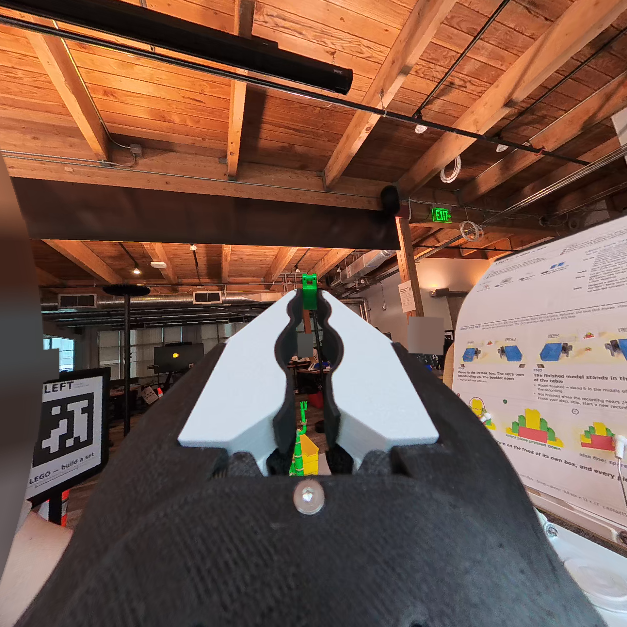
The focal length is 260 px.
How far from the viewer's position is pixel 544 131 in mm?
3285

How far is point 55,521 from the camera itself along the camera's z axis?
681 mm

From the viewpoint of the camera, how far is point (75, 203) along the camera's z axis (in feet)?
8.731

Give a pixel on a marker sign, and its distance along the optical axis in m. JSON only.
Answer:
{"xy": [68, 431], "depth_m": 0.715}

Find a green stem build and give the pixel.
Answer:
[297,444]

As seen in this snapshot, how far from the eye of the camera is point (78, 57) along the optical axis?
6.596 feet

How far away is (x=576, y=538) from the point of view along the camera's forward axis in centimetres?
41.8

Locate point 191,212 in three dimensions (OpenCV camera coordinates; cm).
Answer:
(-138.7, -115.3, 299.2)

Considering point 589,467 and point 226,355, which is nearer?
point 226,355

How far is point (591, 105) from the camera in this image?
288.5 centimetres

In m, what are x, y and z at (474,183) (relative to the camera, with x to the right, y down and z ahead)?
(2.562, -2.063, 4.181)

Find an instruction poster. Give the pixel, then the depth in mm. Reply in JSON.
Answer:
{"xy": [542, 373], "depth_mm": 365}

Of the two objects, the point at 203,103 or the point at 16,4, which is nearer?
the point at 16,4

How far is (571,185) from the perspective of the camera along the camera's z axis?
468.2 centimetres

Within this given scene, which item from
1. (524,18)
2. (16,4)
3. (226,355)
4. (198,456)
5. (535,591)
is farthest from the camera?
(524,18)

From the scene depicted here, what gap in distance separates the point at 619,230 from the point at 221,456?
1.884 ft

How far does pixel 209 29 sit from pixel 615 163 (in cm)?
574.8

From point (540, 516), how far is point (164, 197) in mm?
3597

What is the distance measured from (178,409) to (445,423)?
0.071m

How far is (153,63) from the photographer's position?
2.099 m
